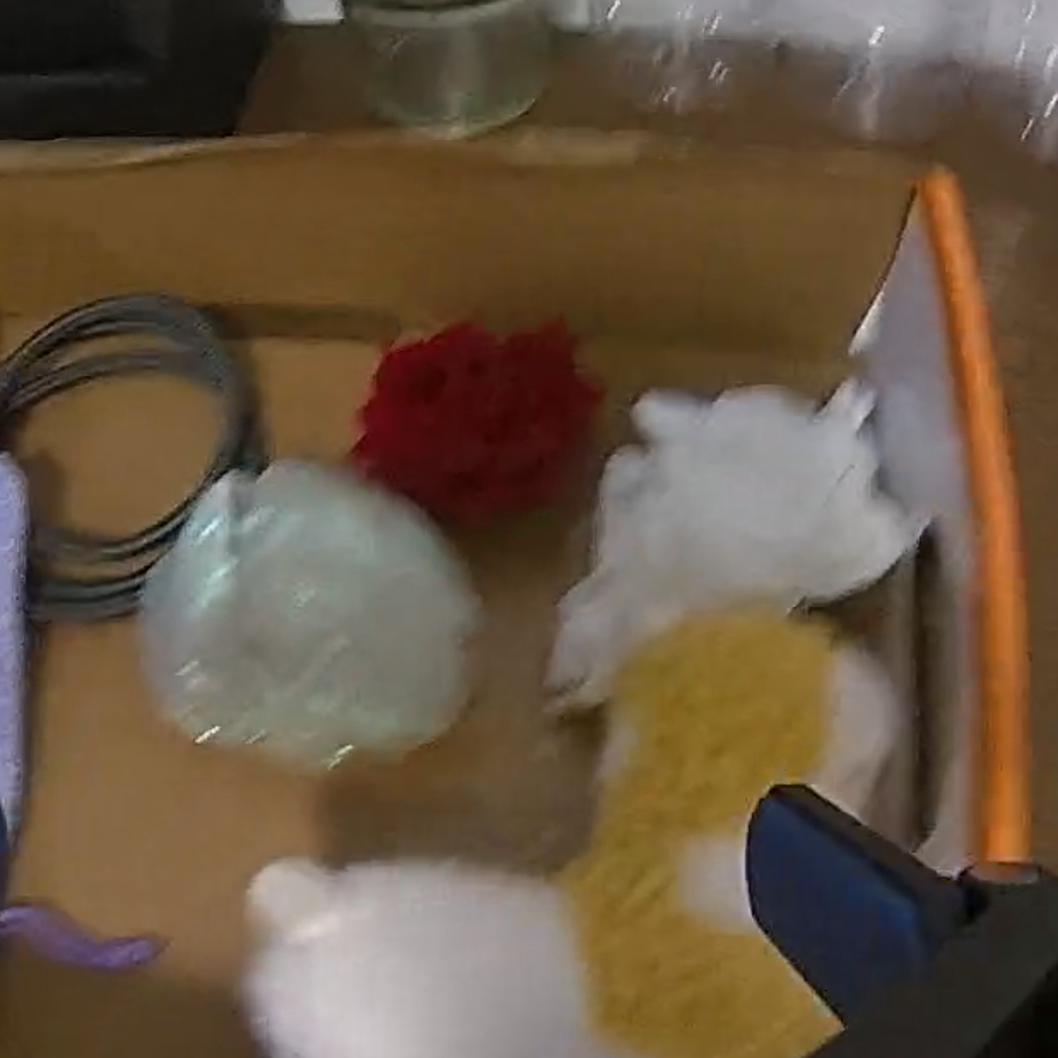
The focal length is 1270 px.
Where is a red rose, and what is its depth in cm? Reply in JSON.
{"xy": [476, 419], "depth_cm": 29.7}
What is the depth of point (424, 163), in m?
0.29
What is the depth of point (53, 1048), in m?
0.26
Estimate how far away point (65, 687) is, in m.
0.30
